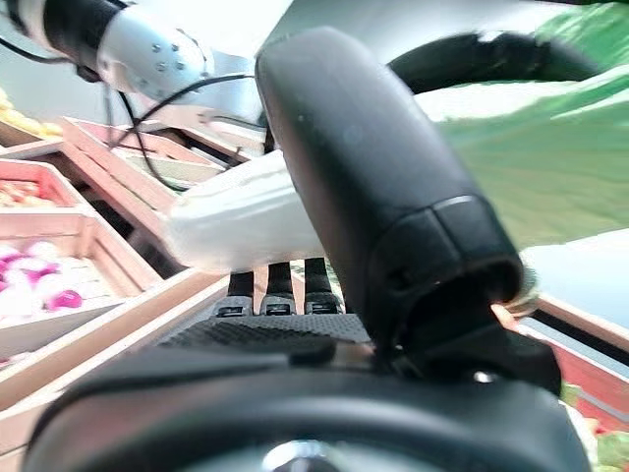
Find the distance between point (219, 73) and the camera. Looks like 22.8 centimetres.
